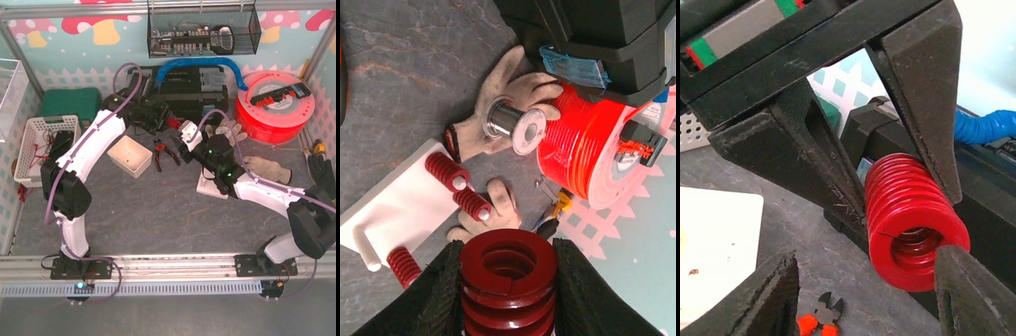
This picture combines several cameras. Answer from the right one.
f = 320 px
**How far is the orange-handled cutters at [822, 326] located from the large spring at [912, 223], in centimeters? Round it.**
About 27 cm.

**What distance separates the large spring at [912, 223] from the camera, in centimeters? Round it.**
It's roughly 9 cm from the lens.

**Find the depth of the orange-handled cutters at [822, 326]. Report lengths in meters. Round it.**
0.31 m.

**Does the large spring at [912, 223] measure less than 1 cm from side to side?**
No.

